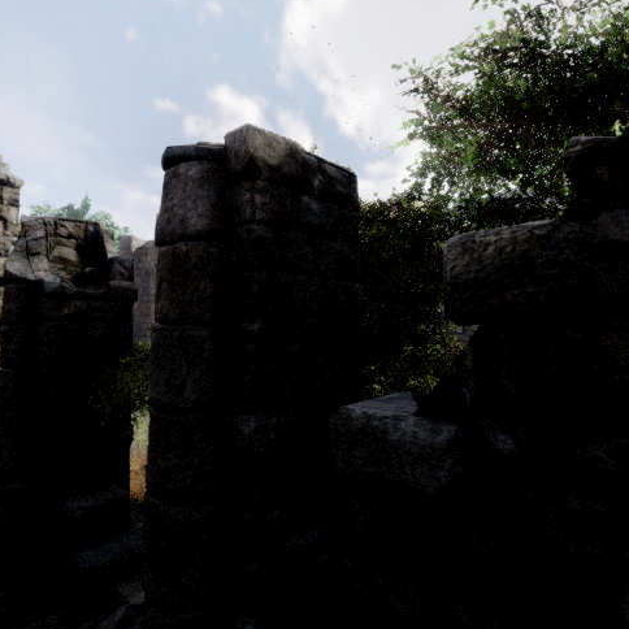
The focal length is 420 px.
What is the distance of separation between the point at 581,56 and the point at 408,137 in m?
1.26

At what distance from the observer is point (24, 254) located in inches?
260

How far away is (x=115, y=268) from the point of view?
6.94m

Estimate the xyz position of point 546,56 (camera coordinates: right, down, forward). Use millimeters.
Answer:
(1846, -2050, 3145)

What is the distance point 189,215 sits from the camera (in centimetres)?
307

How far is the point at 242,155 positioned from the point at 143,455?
1297cm

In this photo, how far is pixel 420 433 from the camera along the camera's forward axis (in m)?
2.24

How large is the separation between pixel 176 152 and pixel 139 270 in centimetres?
2894

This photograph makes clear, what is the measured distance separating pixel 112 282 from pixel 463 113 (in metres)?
5.63

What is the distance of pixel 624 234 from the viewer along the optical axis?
1687 millimetres

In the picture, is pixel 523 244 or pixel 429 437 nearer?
pixel 523 244

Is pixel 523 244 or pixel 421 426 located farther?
pixel 421 426

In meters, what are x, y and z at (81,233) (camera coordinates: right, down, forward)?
(-4.09, -1.43, 7.37)

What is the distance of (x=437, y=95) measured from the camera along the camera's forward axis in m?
4.34

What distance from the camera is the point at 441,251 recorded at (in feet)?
20.8

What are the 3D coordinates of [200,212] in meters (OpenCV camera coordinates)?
(-0.84, -0.76, 3.07)

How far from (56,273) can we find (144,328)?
23856 mm

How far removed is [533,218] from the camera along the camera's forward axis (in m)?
4.42

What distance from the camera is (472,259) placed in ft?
6.86

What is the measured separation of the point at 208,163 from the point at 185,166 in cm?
17
